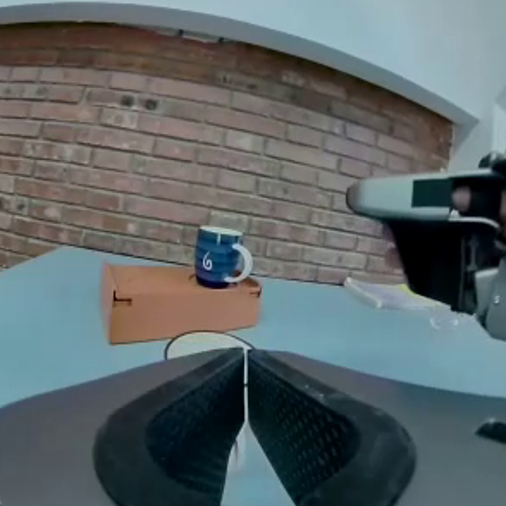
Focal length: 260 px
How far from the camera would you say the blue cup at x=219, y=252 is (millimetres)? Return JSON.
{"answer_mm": 389}
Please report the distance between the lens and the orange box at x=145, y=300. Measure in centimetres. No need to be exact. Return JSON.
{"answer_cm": 32}
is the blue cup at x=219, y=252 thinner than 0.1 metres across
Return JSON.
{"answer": true}
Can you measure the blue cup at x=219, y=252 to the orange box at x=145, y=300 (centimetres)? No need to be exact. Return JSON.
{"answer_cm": 13}
